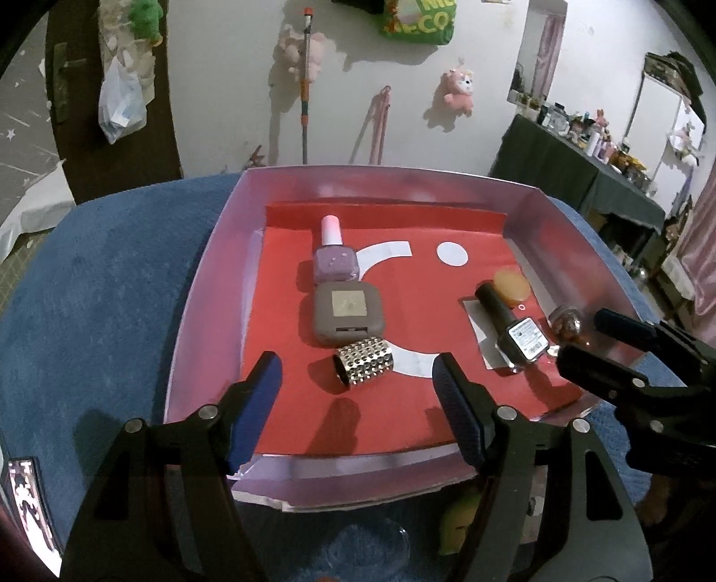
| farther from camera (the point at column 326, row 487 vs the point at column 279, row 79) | point at column 279, row 79 |
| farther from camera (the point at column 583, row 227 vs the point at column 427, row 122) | point at column 427, row 122 |
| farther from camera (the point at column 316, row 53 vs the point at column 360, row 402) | point at column 316, row 53 |
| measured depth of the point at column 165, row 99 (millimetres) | 845 |
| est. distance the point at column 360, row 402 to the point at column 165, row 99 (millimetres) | 1484 |
